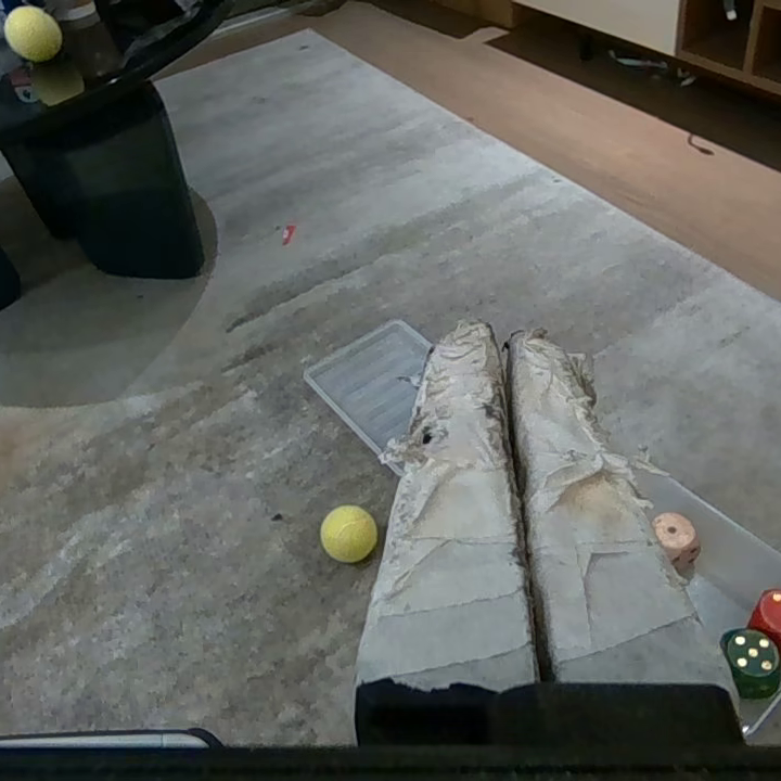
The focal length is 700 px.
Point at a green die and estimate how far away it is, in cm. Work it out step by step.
Pixel: (752, 661)
Edges: (742, 629), (768, 698)
Size in the image = sqrt((768 - 742)^2 + (698 - 629)^2) = 74 px
True size: about 6.5 cm
Depth = focal length * true size / size in the image = 700 * 6.5 / 74 = 61.5 cm
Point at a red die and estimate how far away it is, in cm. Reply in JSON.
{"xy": [778, 619], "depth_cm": 67.5}
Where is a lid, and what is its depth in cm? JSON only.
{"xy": [372, 380], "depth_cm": 104.7}
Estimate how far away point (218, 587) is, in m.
0.836
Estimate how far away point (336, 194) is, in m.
1.449
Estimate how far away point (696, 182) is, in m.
1.327
